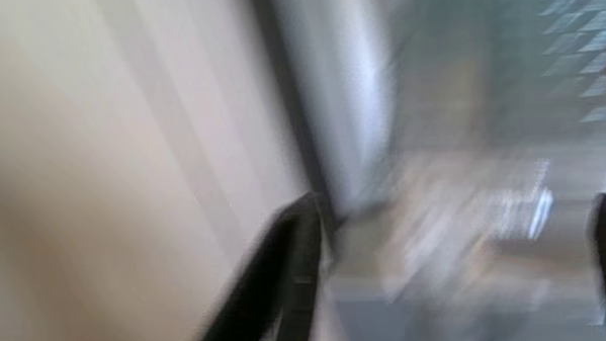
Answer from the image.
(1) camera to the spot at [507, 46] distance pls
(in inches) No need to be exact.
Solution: 16 in
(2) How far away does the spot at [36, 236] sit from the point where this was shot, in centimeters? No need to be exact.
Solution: 55 cm
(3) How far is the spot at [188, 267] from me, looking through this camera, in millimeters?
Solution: 556 mm
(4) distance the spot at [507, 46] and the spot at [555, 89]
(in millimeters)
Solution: 42 mm
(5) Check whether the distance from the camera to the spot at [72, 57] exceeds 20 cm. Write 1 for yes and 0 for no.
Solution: 1
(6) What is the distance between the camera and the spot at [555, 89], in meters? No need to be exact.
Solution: 0.41 m
